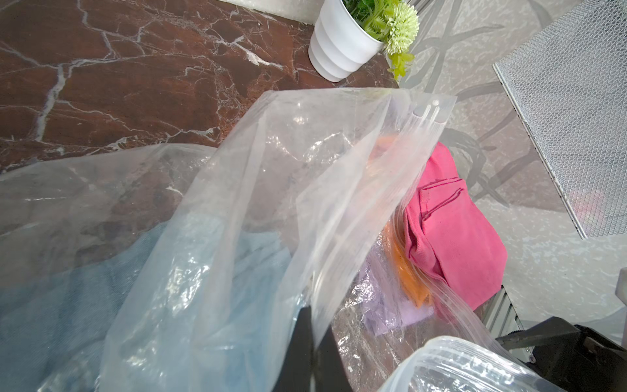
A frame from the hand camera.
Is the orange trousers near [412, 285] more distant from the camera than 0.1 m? yes
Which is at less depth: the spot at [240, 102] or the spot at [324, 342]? the spot at [324, 342]
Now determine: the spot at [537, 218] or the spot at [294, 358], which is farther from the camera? the spot at [537, 218]
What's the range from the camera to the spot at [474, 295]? 0.348 m
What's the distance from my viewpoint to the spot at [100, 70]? 0.235 m
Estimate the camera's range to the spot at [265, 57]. 0.372 m
